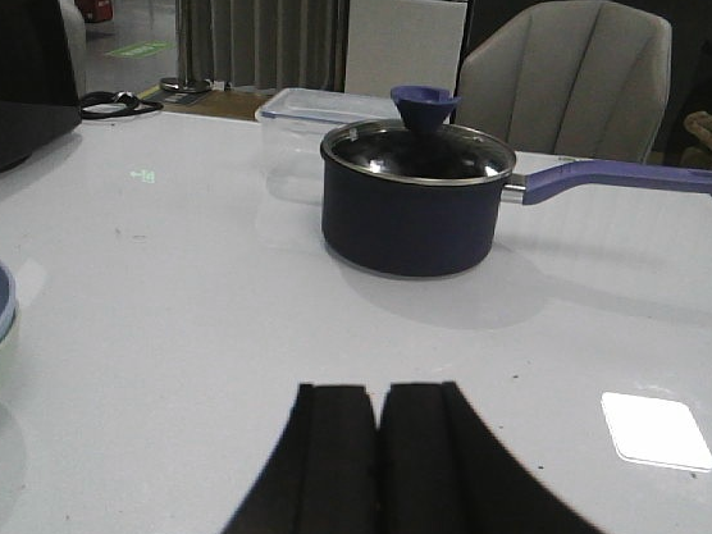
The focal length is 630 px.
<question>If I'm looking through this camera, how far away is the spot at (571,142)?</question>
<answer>Approximately 151.0 cm</answer>
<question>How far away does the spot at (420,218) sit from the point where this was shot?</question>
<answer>Approximately 50.6 cm</answer>
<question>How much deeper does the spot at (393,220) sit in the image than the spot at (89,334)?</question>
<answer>Approximately 8.1 cm</answer>
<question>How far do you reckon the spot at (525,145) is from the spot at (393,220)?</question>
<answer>Approximately 114.9 cm</answer>
